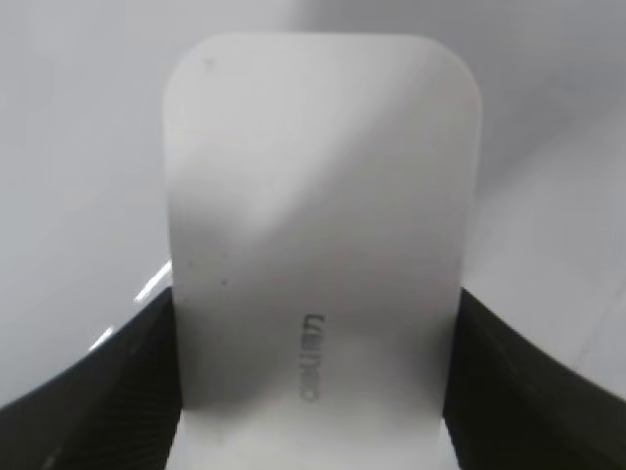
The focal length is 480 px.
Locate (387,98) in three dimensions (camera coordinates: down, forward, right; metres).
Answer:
(-0.022, 0.090, 0.014)

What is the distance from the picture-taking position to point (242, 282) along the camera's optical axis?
3.88 inches

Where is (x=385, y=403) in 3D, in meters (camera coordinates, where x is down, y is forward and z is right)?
(0.041, 0.105, 0.015)

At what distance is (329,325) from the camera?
0.10 meters

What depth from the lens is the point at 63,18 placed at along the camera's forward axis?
0.20 metres

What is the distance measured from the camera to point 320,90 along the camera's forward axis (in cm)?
9.1

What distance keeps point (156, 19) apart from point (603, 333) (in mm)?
237

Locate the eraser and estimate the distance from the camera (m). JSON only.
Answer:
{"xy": [319, 225], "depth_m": 0.095}

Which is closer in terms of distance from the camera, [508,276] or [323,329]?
[323,329]

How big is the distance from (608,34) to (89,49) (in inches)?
8.18

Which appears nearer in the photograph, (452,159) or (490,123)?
(452,159)

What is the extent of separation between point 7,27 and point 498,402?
0.736 feet

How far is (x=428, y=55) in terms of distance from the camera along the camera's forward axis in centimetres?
8.9

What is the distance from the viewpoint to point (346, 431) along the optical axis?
10.6 cm

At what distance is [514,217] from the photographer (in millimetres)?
210

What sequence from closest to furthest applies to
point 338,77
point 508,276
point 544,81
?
point 338,77
point 544,81
point 508,276

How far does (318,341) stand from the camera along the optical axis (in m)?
0.10
